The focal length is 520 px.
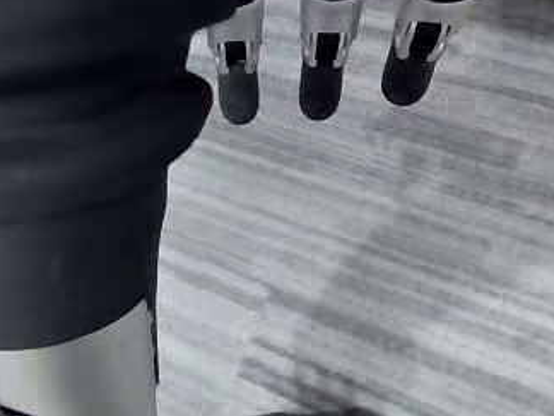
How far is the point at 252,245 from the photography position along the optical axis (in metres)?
0.582

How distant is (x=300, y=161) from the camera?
23.67 inches

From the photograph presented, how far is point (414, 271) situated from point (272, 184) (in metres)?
0.183

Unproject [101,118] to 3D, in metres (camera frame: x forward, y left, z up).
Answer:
(0.049, 0.017, 0.009)

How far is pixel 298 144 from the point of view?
60.7 cm

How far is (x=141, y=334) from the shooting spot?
71mm

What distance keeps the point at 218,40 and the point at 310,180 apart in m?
0.448

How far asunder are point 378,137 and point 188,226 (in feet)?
0.783

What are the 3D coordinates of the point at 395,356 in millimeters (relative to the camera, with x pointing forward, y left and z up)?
(527, -119, -151)

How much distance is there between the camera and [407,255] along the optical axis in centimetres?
55.4

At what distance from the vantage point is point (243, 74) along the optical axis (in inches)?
6.85

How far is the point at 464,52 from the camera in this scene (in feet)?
1.975

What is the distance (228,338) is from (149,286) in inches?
19.83

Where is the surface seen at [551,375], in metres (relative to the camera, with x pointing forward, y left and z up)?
(0.502, -0.258, -0.159)

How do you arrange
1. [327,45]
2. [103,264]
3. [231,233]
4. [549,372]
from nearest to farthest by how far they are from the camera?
[103,264]
[327,45]
[549,372]
[231,233]

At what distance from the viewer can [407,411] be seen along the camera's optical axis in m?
0.512

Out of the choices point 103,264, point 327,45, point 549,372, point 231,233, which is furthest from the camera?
point 231,233

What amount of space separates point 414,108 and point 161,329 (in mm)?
376

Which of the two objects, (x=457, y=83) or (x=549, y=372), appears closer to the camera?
(x=549, y=372)

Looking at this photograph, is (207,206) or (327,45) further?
(207,206)

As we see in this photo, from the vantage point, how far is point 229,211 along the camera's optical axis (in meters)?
0.597

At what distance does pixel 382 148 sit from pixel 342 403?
0.277m
